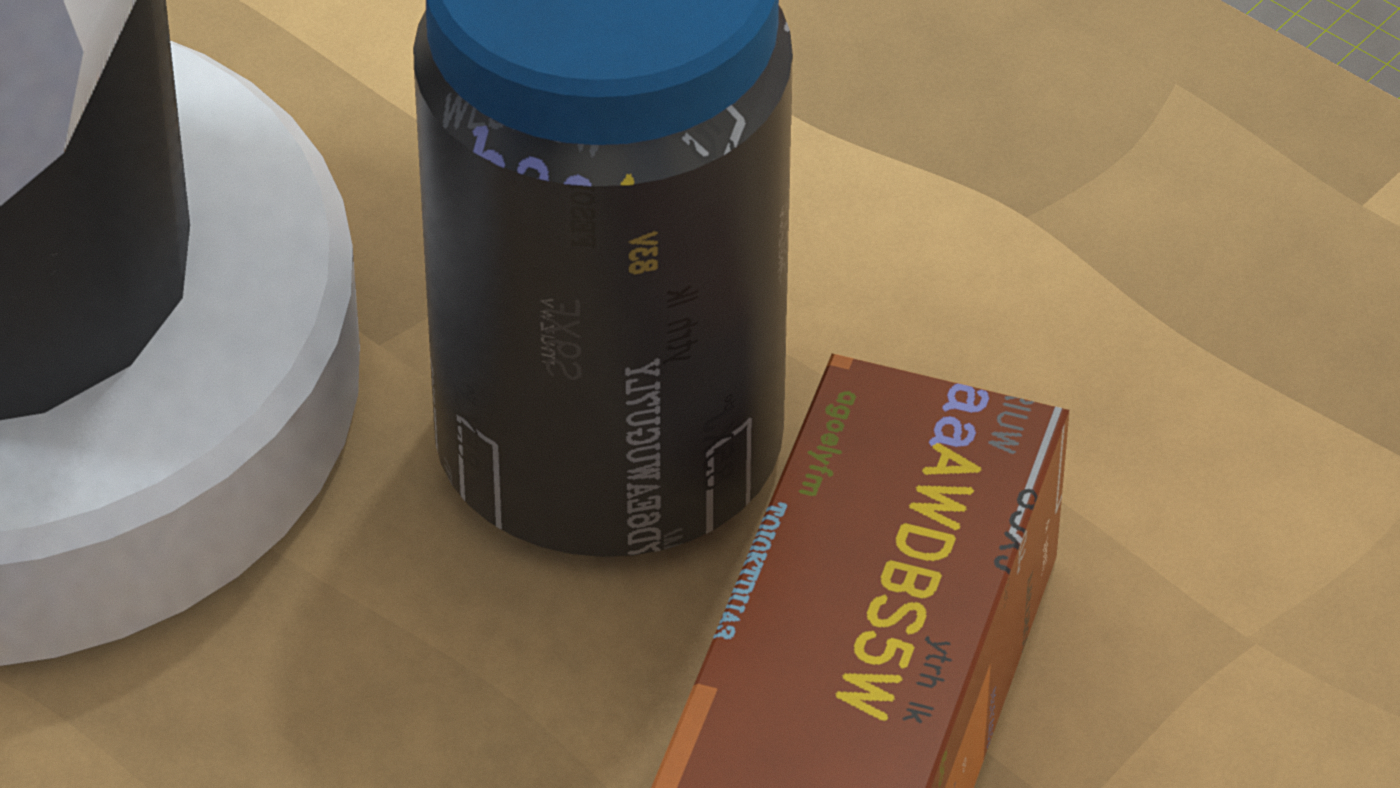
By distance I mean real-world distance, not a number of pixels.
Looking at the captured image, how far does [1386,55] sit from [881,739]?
1.184 meters

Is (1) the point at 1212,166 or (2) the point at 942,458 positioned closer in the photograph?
(2) the point at 942,458

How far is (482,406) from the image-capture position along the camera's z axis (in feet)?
2.788

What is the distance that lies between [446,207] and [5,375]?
3.37 inches

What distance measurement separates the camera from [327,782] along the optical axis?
2.757 feet

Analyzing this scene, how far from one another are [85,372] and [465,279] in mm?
74

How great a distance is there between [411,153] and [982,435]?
159 mm

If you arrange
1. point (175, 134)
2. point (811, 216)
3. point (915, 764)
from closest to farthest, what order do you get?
point (915, 764) < point (175, 134) < point (811, 216)

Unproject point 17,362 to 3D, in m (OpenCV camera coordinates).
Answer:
(-0.119, -0.005, 0.840)

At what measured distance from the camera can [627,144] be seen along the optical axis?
2.615 ft

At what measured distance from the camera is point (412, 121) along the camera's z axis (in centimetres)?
95.0

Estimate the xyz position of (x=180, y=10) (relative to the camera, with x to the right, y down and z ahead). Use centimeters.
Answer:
(-10.5, -7.7, 97.2)

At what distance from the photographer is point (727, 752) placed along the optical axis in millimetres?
792

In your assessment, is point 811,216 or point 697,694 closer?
point 697,694

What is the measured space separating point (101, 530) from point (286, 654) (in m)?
0.044

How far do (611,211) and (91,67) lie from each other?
94 millimetres

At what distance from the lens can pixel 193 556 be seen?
33.60 inches

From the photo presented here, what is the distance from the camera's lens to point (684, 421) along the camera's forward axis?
845 mm

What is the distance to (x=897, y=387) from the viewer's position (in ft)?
2.778

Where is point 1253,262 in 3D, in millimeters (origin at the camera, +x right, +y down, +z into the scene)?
(106, -25, 925)

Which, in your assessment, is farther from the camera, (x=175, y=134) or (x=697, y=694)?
(x=175, y=134)

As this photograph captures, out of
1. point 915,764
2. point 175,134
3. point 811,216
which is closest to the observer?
point 915,764

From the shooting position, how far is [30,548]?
32.82 inches
